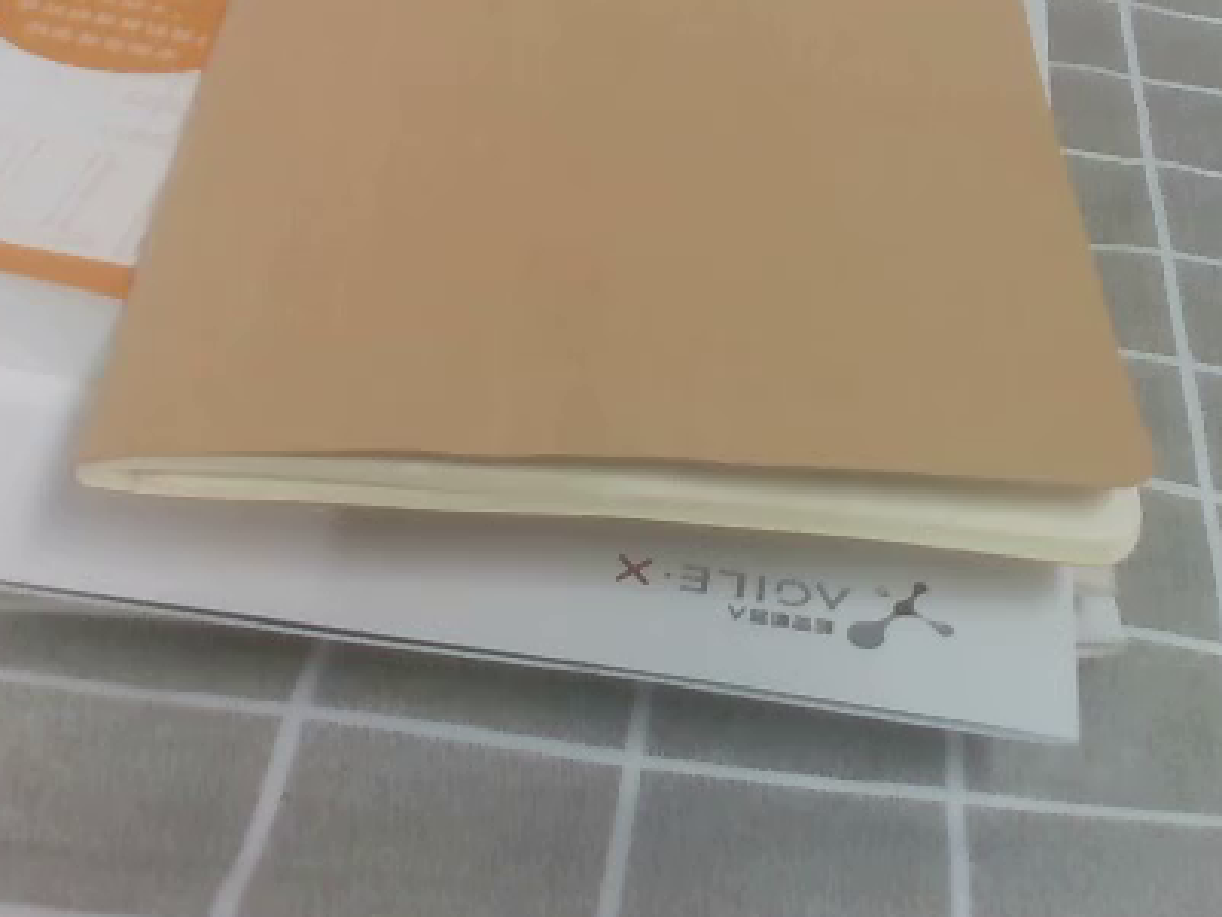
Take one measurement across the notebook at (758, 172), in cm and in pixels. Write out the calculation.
Actual span ≈ 13.8 cm
Opposite edges: (187, 127), (1074, 198)
Span in pixels = √((1074 - 187)² + (198 - 127)²) = 890 px
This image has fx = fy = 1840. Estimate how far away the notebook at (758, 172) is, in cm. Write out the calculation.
Depth = focal length · actual span / span in pixels = 1840 · 13.8 / 890 = 28.5 cm
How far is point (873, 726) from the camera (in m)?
0.279
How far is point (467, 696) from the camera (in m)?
0.272
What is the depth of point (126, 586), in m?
0.248
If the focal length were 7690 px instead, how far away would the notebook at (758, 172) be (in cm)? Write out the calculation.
Depth = focal length · actual span / span in pixels = 7690 · 13.8 / 890 = 119.2 cm
